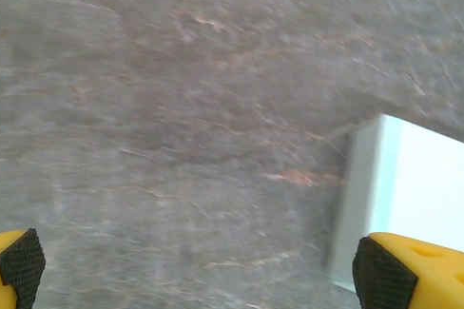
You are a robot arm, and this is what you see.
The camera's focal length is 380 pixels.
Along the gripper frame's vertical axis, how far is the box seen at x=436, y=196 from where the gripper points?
You'd move 2.6 in down.
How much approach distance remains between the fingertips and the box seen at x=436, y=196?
Something like 4.1 in.
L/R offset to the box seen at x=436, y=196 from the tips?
5.4 in to the right, approximately.
